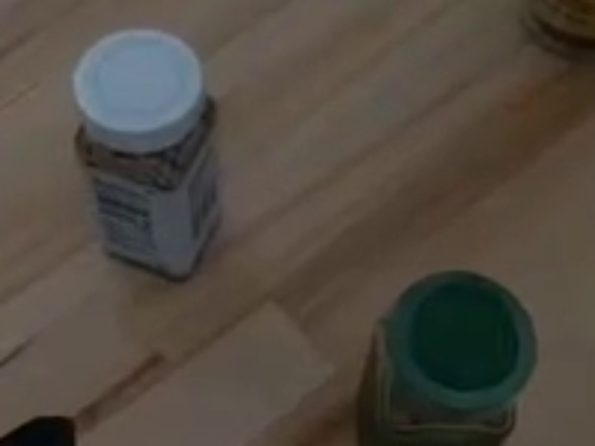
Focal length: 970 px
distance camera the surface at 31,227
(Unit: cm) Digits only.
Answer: 42.5
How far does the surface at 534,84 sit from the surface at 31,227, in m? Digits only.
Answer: 0.247
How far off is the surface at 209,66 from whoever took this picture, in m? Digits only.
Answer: 0.474
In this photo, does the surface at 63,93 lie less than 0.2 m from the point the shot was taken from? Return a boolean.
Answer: False
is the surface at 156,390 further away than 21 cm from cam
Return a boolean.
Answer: True
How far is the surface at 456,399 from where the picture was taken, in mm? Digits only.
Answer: 278
